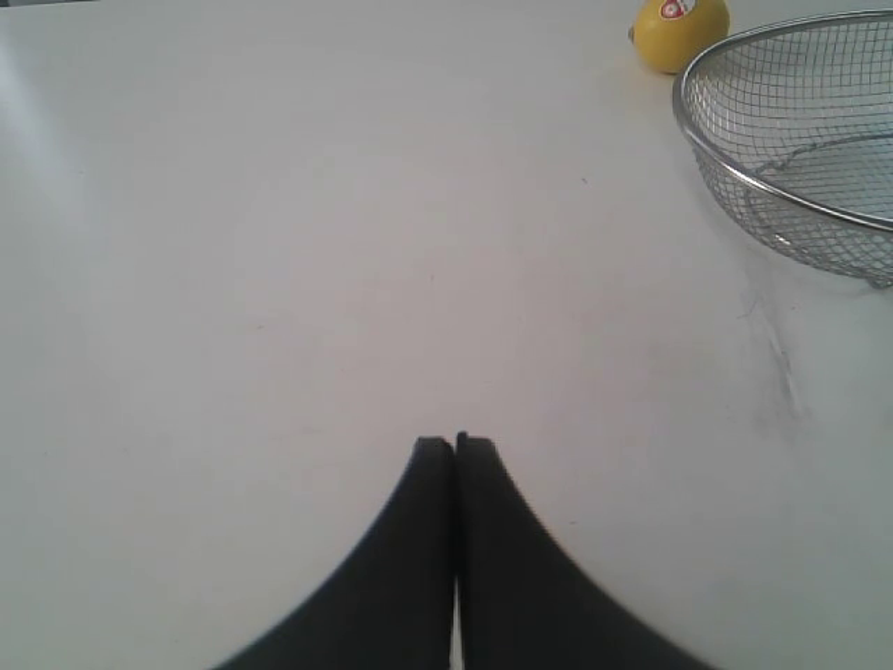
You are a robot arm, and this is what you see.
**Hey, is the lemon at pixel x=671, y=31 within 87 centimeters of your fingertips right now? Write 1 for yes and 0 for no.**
1

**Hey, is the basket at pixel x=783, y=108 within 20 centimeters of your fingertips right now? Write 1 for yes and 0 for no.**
0

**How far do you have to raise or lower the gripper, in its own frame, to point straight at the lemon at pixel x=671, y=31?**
up: 8.0 centimeters

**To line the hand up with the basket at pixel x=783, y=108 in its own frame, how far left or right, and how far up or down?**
right: 19.2 centimeters, up: 3.8 centimeters

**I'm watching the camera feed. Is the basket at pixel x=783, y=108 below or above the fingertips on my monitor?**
above

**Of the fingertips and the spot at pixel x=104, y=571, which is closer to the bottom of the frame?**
the spot at pixel x=104, y=571

